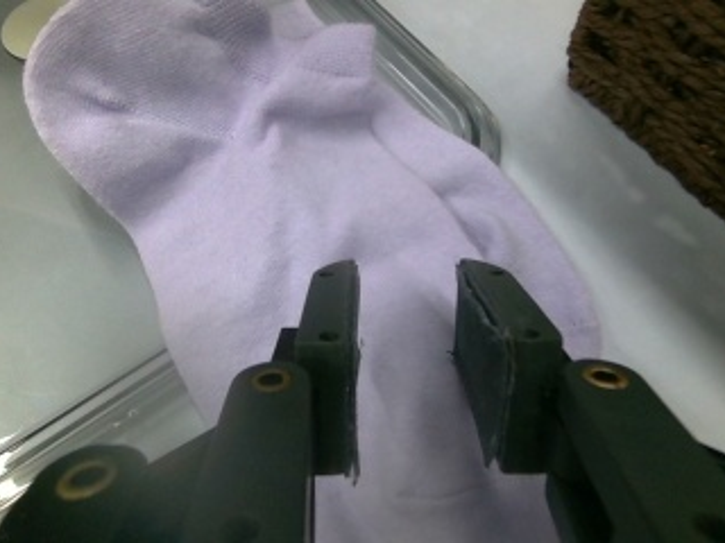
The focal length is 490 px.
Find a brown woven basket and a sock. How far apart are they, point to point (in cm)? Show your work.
Brown woven basket: pixel (712, 73), depth ≈ 12.2 cm
Sock: pixel (270, 170), depth ≈ 11.8 cm
Difference across the image ≈ 11.2 cm
Depth difference = 12.2 - 11.8 = 0.4 cm
Total distance = √(difference across the image² + depth difference²) = √(11.2² + 0.4²) = 11.2 cm
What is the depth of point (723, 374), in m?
0.12
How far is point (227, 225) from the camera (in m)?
0.11
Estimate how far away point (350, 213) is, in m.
0.11
